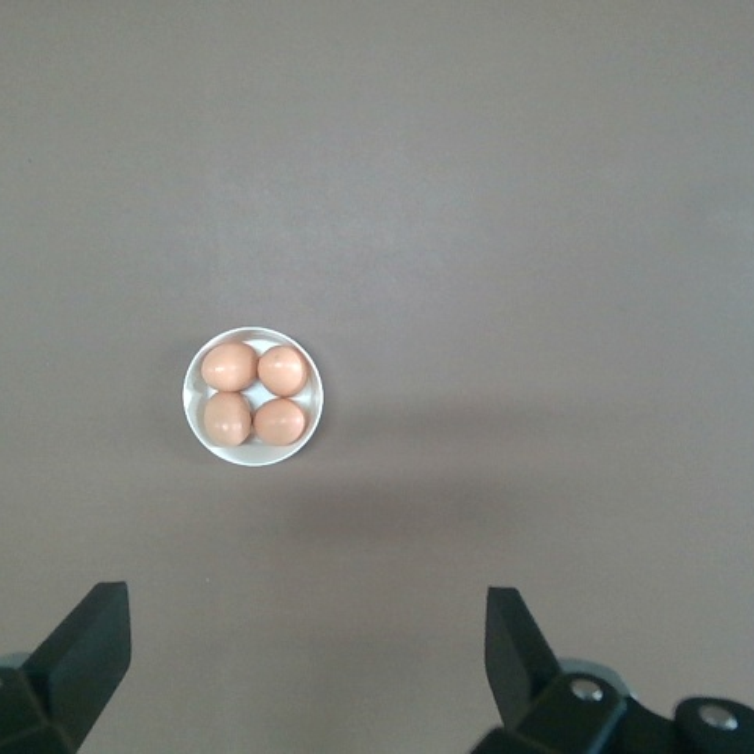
1. For alignment with the bowl at [253, 451], what lateral step should the arm take?
The side-to-side move that centers the gripper on the bowl at [253, 451] is 0.074 m to the left.
2. How far do the fingertips need to slide left or right to match up with the orange-brown egg at [226, 409]?
I need to move sideways to line up with the orange-brown egg at [226, 409], and the move is 0.094 m to the left.
3. Tell me how much farther the gripper must advance to line up with the orange-brown egg at [226, 409].
Projected onto the approach axis, the distance from the fingertips to the orange-brown egg at [226, 409] comes to 0.357 m.
